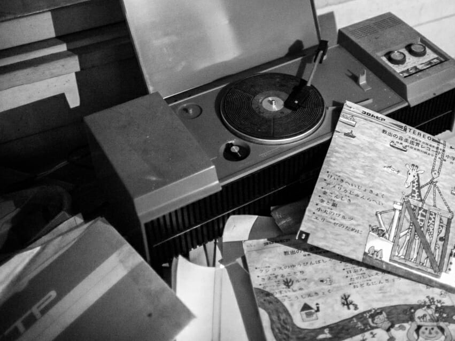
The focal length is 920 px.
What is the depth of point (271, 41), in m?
1.697
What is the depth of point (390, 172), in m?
1.551
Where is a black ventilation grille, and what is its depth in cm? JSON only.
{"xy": [270, 186], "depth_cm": 155.9}
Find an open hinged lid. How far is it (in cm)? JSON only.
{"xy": [221, 16], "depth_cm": 162.2}
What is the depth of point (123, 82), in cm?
177.7
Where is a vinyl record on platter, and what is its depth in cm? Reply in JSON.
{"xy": [270, 110], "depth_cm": 159.3}
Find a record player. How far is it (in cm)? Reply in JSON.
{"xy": [246, 94], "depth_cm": 161.7}
